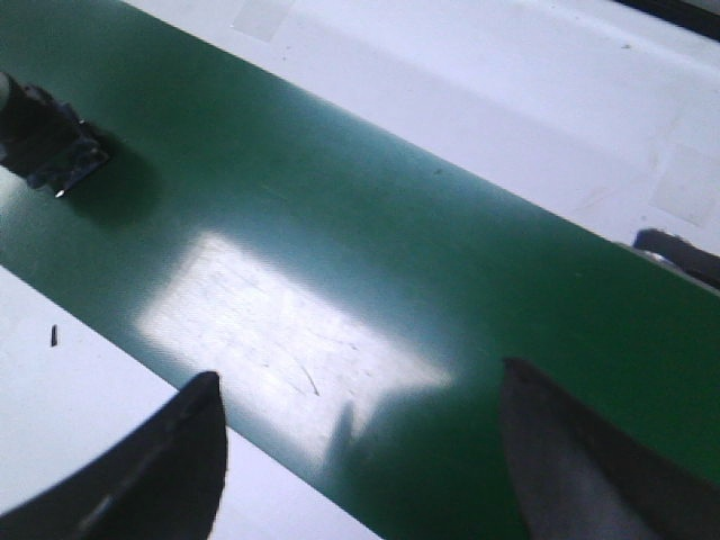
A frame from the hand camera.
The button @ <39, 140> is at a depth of 24.7 centimeters.
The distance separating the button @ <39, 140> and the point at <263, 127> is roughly 9.8 centimeters.
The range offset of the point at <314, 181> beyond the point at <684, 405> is 4.2 centimeters.
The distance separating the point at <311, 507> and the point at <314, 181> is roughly 16.6 centimeters.
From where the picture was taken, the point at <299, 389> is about 23.1 centimeters away.
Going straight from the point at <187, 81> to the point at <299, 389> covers 16.1 centimeters.
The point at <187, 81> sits 27.6 centimeters from the camera.
